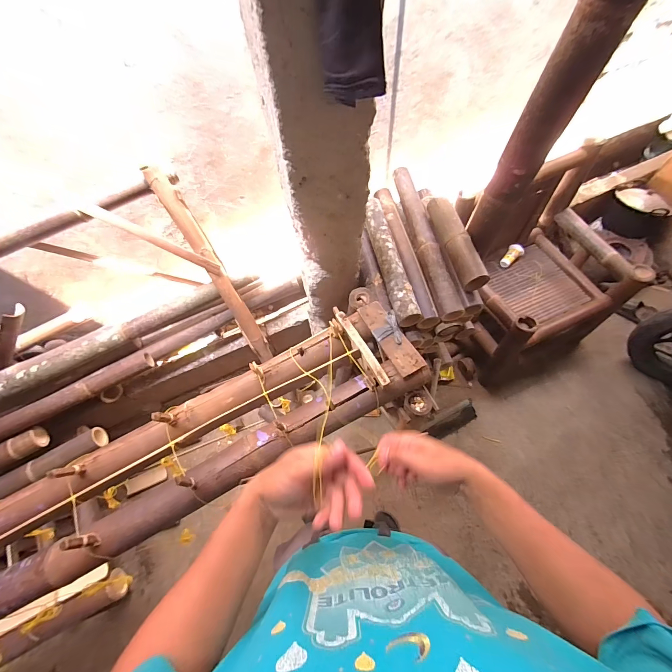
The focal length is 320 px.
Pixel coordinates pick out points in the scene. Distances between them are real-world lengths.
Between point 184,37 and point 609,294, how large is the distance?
6.151ft

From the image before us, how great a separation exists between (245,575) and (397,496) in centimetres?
113.9

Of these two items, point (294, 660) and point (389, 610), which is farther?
point (389, 610)

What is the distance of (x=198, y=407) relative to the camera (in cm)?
63.0

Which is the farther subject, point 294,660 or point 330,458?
point 330,458

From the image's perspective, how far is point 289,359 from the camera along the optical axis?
66.4 centimetres

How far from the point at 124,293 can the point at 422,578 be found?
1715mm

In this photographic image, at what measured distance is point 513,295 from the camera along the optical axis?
4.874ft

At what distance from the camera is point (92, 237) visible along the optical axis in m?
1.252

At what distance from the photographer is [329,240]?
2.679 feet

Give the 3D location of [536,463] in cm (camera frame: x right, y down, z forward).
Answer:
(91.9, 59.1, 144.4)

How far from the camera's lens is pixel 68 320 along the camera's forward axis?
1459mm

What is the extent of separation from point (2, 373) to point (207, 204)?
0.964 meters

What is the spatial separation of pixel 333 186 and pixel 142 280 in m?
1.263

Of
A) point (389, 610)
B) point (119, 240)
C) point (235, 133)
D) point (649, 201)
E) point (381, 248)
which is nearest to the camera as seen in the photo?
point (389, 610)

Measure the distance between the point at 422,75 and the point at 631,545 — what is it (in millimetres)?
2083

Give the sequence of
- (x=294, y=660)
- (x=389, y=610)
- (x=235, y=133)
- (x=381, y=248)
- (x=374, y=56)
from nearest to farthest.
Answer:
(x=294, y=660) < (x=389, y=610) < (x=374, y=56) < (x=381, y=248) < (x=235, y=133)

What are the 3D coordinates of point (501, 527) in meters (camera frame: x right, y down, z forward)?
(0.211, 0.245, 0.398)

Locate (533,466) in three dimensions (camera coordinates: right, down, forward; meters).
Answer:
(0.909, 0.605, 1.442)

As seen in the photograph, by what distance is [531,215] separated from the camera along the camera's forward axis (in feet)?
4.869

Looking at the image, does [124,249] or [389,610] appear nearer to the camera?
[389,610]

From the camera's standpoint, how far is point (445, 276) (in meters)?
0.913

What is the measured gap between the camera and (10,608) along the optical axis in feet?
1.725
